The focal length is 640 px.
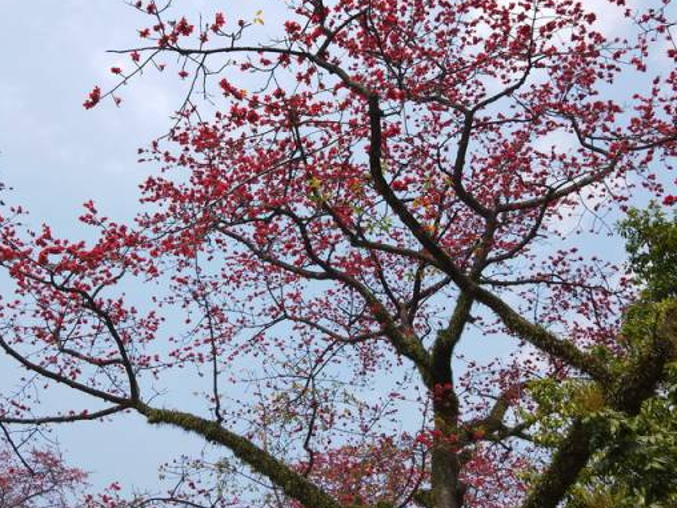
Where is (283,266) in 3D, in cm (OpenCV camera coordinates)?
(-83, 18, 941)

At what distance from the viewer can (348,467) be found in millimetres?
9935

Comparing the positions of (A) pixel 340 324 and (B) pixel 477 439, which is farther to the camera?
(A) pixel 340 324

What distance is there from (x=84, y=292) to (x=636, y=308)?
258 inches

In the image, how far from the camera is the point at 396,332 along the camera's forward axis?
9.15m

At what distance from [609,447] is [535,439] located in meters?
0.79

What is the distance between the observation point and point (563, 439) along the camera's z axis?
5.79 meters

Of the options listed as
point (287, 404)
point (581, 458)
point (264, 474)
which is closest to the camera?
point (581, 458)

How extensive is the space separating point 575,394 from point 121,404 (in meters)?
5.30

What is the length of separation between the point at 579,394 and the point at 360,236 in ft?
10.4

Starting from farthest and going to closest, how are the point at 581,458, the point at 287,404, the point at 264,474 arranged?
the point at 287,404, the point at 264,474, the point at 581,458

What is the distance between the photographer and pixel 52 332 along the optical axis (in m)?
7.93

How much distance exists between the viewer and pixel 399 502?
8889 millimetres

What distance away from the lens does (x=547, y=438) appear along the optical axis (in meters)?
5.83

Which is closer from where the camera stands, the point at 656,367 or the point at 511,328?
the point at 656,367

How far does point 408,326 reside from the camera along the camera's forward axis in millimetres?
10058

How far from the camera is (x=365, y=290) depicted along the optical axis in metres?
9.26

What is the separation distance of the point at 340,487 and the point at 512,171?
556cm

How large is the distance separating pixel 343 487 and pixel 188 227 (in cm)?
521

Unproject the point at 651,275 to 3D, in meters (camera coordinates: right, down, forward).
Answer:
(4.03, 0.28, 8.42)

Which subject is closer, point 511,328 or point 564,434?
point 564,434

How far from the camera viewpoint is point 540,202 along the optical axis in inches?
331

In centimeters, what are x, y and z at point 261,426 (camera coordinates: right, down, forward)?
(-112, 249, 916)
